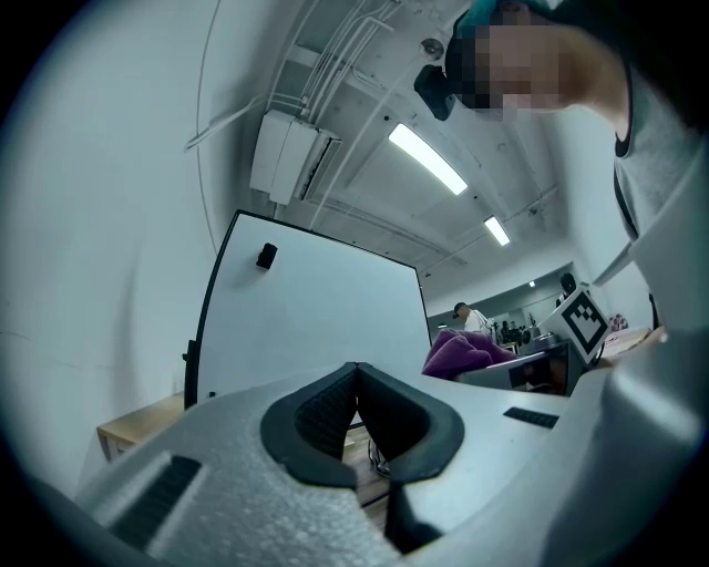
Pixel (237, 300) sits 0.5 meters from the camera.
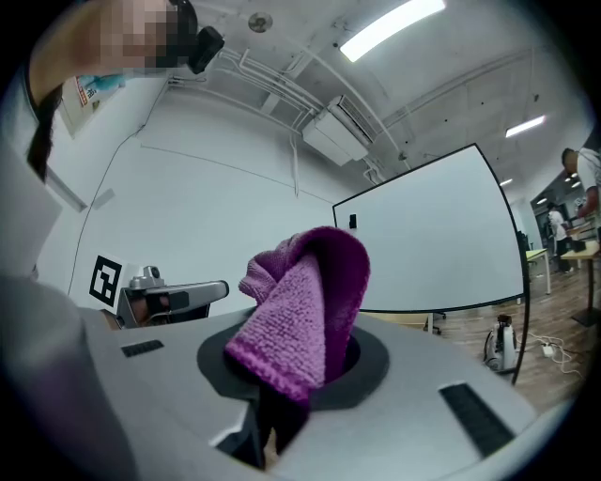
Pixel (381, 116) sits 1.8 meters from the camera.
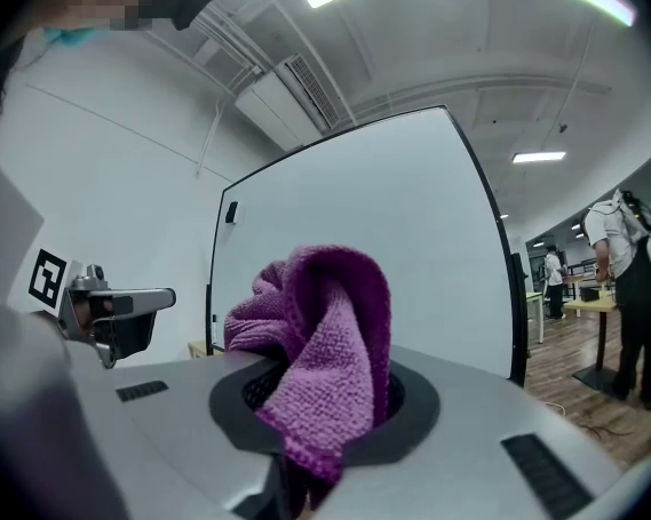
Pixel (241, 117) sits 1.6 meters from the camera.
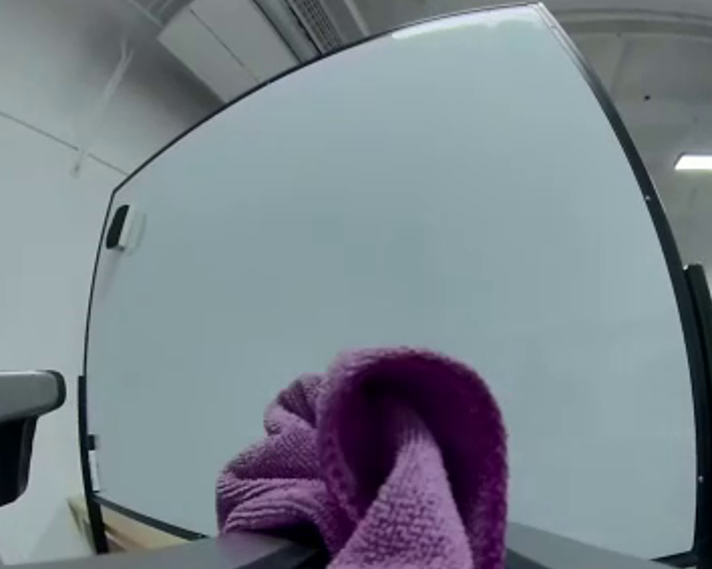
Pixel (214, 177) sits 0.6 meters from the camera.
